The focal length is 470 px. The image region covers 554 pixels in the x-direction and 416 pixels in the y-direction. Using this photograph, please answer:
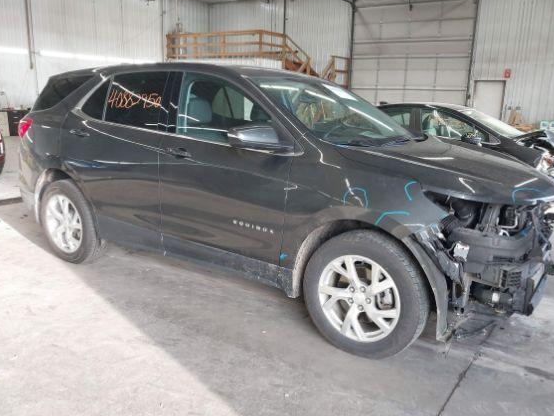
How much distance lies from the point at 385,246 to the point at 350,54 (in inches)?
687

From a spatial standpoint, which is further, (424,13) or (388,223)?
(424,13)

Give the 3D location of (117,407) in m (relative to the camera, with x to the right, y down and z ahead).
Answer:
(-0.75, 0.94, 2.23)

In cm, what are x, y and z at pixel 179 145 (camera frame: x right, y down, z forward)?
(-65, -42, 315)

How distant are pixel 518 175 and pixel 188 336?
6.98ft

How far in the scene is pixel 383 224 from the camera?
2.46 m

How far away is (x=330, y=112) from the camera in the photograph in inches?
124

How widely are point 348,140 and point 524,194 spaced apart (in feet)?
3.36

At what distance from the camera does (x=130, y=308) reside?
324 centimetres

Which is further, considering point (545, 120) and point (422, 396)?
point (545, 120)

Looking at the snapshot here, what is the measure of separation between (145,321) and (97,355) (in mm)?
436

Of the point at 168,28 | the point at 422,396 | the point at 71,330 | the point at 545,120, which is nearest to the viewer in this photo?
the point at 422,396

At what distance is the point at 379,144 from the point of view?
9.54 ft

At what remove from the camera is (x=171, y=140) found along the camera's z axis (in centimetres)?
320

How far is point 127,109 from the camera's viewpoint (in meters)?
3.51

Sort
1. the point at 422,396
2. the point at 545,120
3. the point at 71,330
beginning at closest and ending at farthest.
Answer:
1. the point at 422,396
2. the point at 71,330
3. the point at 545,120

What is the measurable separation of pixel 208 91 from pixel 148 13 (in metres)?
19.2

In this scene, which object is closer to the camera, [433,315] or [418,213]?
[418,213]

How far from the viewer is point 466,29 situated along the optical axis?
16.0 meters

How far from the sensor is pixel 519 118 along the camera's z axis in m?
15.4

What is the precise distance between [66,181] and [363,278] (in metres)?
2.57

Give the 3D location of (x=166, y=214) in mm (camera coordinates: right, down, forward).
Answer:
(-770, 45, 3298)

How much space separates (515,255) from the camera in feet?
7.95
